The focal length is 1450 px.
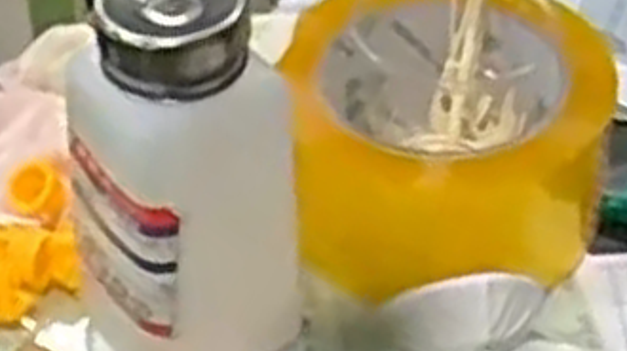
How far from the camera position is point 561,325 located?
0.454 meters

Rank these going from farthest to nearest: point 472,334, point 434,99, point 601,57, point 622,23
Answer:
point 622,23 → point 434,99 → point 601,57 → point 472,334

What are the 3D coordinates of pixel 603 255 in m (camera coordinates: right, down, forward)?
(0.096, 0.026, 0.478)

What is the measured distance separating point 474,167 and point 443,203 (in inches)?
0.58

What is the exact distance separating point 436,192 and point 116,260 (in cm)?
10.0

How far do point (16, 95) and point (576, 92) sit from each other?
198mm

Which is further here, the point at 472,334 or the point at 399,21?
the point at 399,21

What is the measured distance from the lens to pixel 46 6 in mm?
512

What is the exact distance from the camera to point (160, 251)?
390mm

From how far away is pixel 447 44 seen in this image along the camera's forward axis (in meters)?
0.493

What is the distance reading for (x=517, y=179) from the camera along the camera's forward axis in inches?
17.20

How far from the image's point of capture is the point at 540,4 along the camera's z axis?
468 millimetres

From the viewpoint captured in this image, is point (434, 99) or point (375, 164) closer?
point (375, 164)

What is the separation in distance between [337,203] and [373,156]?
2.1cm

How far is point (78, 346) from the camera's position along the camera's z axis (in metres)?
0.439

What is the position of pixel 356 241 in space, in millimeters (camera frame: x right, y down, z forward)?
(13, 21, 451)

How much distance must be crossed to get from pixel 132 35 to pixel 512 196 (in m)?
0.137

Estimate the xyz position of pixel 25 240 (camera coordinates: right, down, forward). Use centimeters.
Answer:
(-9.1, 2.0, 46.0)

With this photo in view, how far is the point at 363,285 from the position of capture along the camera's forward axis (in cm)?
46.0

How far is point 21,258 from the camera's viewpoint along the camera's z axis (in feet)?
1.493

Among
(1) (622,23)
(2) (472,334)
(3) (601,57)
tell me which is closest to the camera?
(2) (472,334)

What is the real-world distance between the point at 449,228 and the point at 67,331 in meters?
0.120
